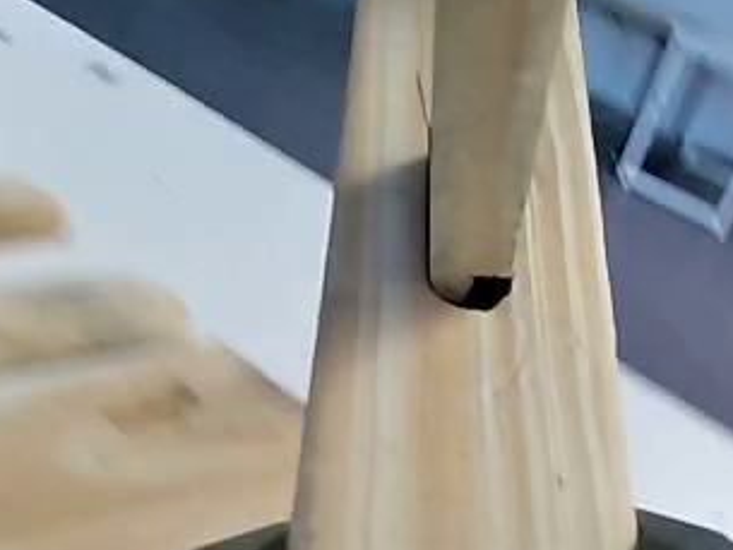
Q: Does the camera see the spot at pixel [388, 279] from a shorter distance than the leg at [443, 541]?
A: Nope.
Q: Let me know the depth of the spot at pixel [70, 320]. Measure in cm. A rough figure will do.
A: Estimated at 34cm.
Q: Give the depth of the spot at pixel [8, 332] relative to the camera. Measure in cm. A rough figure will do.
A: 32cm.
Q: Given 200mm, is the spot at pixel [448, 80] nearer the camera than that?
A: Yep.
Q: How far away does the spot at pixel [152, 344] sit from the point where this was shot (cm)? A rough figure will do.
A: About 33cm.
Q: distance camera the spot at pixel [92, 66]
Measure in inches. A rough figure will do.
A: Somewhere near 24in.
